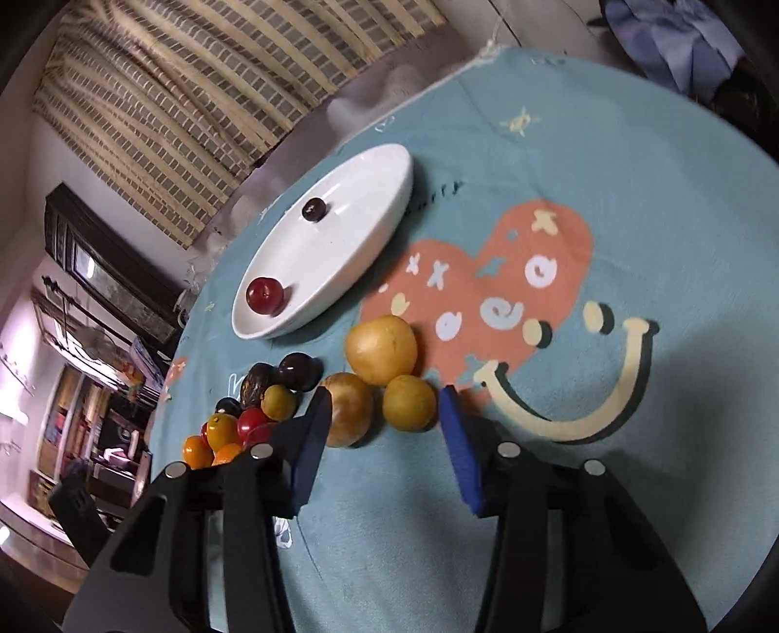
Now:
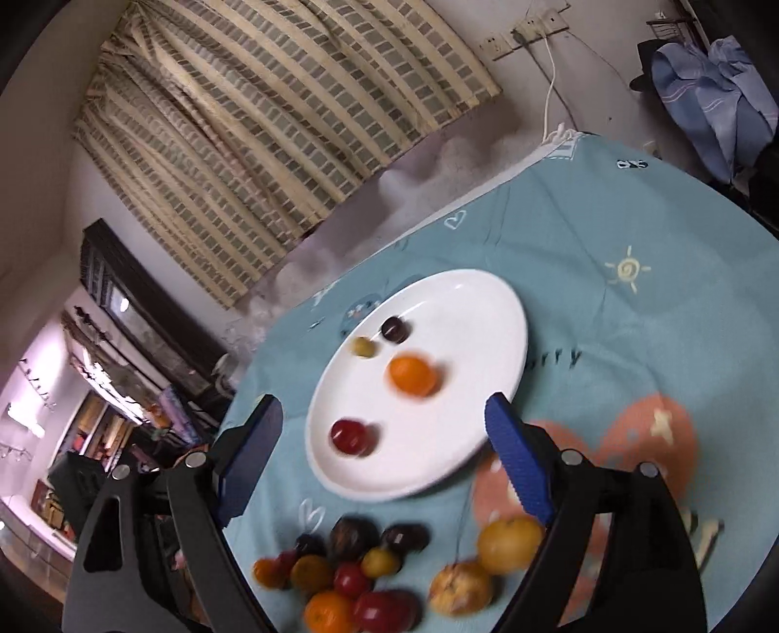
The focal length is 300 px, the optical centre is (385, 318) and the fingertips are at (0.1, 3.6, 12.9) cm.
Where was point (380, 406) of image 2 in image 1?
[295, 271]
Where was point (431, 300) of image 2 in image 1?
[346, 179]
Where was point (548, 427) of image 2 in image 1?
[427, 244]
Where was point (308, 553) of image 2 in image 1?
[223, 413]
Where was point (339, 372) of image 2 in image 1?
[265, 254]
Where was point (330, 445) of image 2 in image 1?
[248, 307]
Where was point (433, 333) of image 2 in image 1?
[344, 203]
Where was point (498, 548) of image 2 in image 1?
[362, 346]
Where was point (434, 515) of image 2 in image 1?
[327, 344]
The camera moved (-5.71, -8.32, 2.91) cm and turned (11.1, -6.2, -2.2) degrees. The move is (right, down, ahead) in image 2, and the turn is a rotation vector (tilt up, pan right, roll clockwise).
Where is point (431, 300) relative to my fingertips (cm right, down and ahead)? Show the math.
Same point in image 1: (346, 179)
Lens distortion: too large to triangulate
Depth ≈ 34.6 cm
Right of the camera = (x − centre x) × depth ÷ focal length = (431 − 385) × 34.6 ÷ 300 = 5.3 cm
Down from the camera = (y − centre y) × depth ÷ focal length = (300 − 318) × 34.6 ÷ 300 = -2.1 cm
From the fingertips = (right, down, depth) − fingertips = (5.3, -2.1, 34.6) − (0.1, 3.6, 12.9) = (5.2, -5.7, 21.7) cm
Between the fingers? no
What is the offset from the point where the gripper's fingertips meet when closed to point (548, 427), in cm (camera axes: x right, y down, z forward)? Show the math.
Same point in image 1: (427, 244)
Lens distortion: too large to triangulate
Depth ≈ 17.1 cm
Right of the camera ≈ 11.0 cm
Down from the camera ≈ 7.4 cm
From the fingertips = (right, down, depth) − fingertips = (11.0, 7.4, 17.1) − (0.1, 3.6, 12.9) = (10.9, 3.8, 4.2) cm
Between the fingers? no
